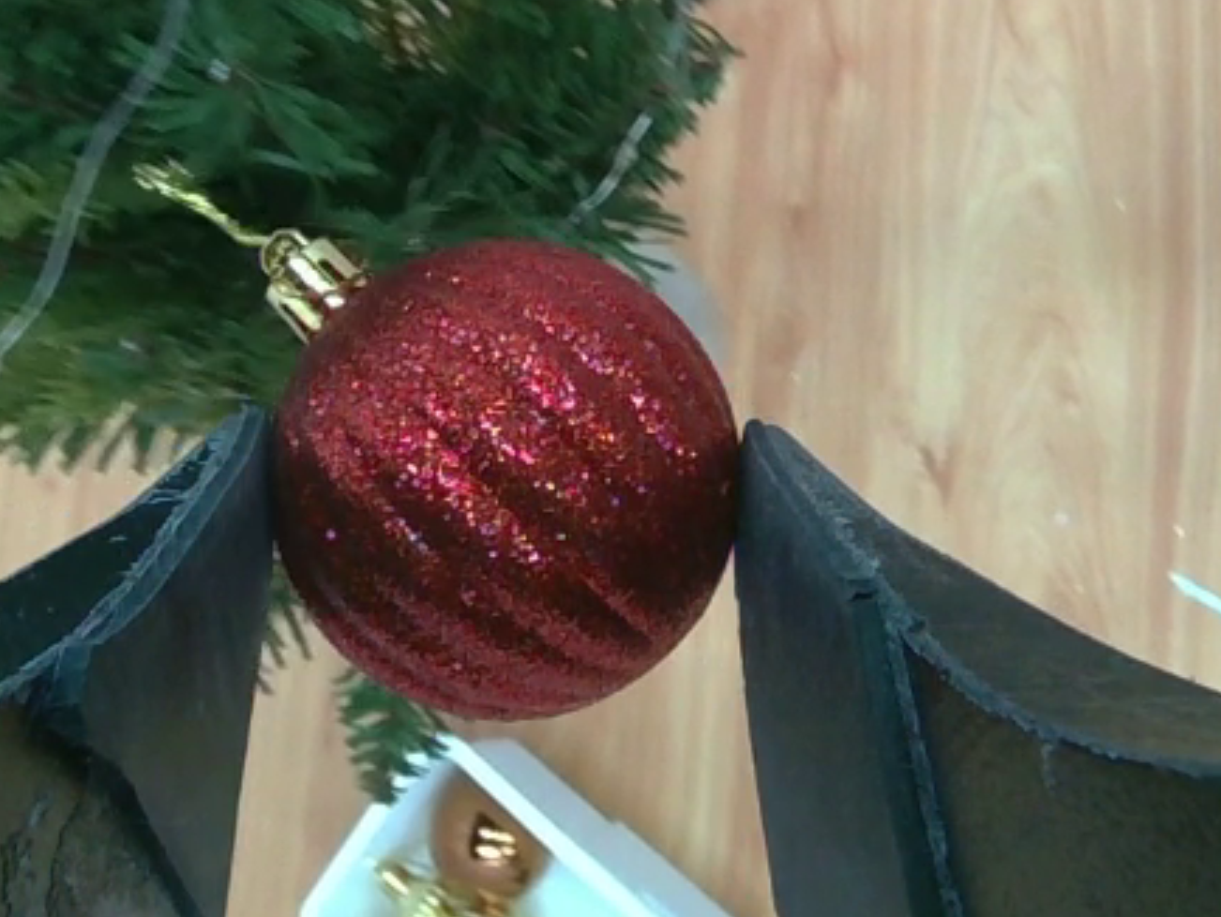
nearer the camera, the shiny gold ball at column 485, row 853 or the red glitter bauble	The red glitter bauble
width (the shiny gold ball at column 485, row 853)	1.8 in
